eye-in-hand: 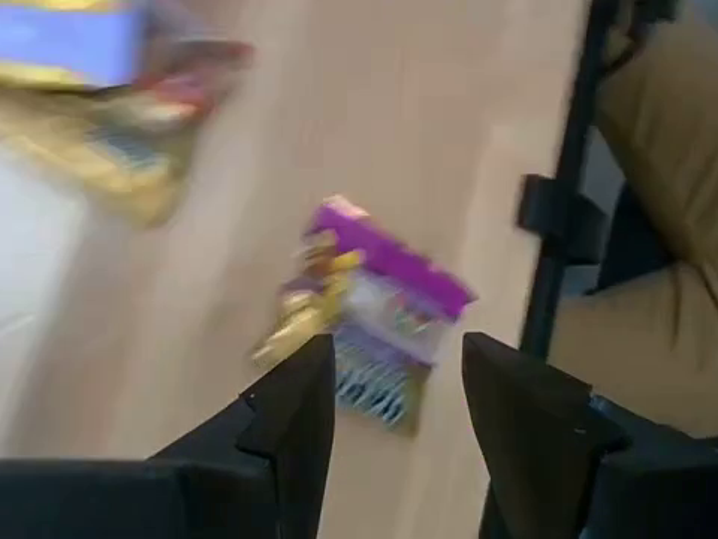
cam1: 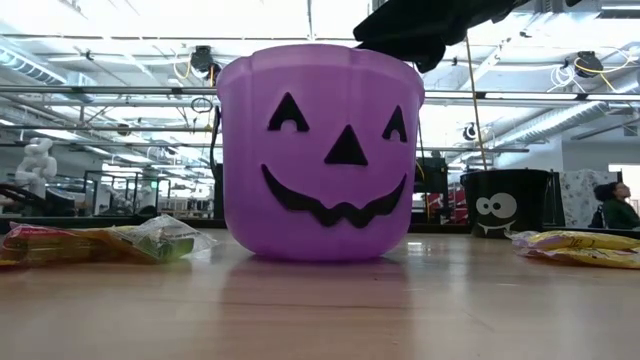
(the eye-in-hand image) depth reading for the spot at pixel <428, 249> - 214 millimetres.
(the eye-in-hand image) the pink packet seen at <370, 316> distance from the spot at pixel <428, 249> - 43 millimetres.
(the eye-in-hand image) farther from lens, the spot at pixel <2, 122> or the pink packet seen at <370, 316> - The pink packet seen at <370, 316>.
